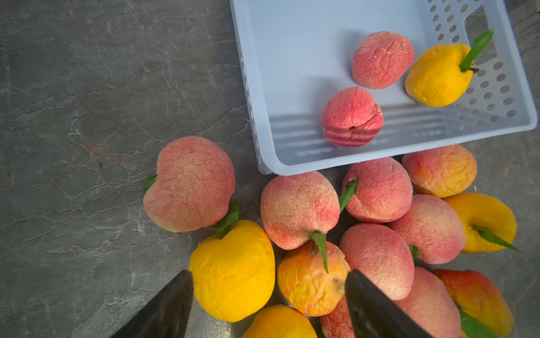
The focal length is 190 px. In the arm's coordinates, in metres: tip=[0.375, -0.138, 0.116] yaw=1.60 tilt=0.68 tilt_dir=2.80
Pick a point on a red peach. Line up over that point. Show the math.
Red peach: at (186, 200)
Spot straight below the gripper: (250, 253)
Offset right in the image ≈ -0.046 m
Offset up in the image ≈ 0.036 m
Image right, in the arm's axes = (cos(yaw), sin(yaw)) = (cos(1.60), sin(1.60)) = (-0.029, 1.000)
Image up, in the arm's axes = (-sin(yaw), cos(yaw)) = (-1.000, -0.029)
Move = offset right * image right + offset up * image up = -0.046 * (-0.029, 1.000) + 0.036 * (-1.000, -0.029) = (-0.035, -0.047) m
Target = tip + move = (0.375, -0.138) + (-0.035, -0.047) = (0.340, -0.185) m
Distance to move = sqrt((-0.035)^2 + (-0.047)^2) = 0.059 m
Already lined up (within 0.02 m)? 0.059 >= 0.02, so no
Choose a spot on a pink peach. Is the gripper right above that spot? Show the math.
Pink peach: at (430, 227)
Spot straight below the gripper: (250, 253)
Offset right in the image ≈ 0.186 m
Offset up in the image ≈ 0.012 m
Image right, in the arm's axes = (cos(yaw), sin(yaw)) = (cos(1.60), sin(1.60)) = (-0.029, 1.000)
Image up, in the arm's axes = (-sin(yaw), cos(yaw)) = (-1.000, -0.029)
Move = offset right * image right + offset up * image up = 0.186 * (-0.029, 1.000) + 0.012 * (-1.000, -0.029) = (-0.017, 0.186) m
Target = tip + move = (0.375, -0.138) + (-0.017, 0.186) = (0.358, 0.048) m
Distance to move = sqrt((-0.017)^2 + 0.186^2) = 0.187 m
Lined up (within 0.02 m)? 0.187 >= 0.02, so no
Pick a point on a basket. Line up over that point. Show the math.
Basket: at (299, 39)
Spot straight below the gripper: (250, 253)
Offset right in the image ≈ 0.071 m
Offset up in the image ≈ 0.231 m
Image right, in the arm's axes = (cos(yaw), sin(yaw)) = (cos(1.60), sin(1.60)) = (-0.029, 1.000)
Image up, in the arm's axes = (-sin(yaw), cos(yaw)) = (-1.000, -0.029)
Move = offset right * image right + offset up * image up = 0.071 * (-0.029, 1.000) + 0.231 * (-1.000, -0.029) = (-0.233, 0.064) m
Target = tip + move = (0.375, -0.138) + (-0.233, 0.064) = (0.142, -0.074) m
Distance to move = sqrt((-0.233)^2 + 0.064^2) = 0.242 m
Already lined up (within 0.02 m)? 0.242 >= 0.02, so no
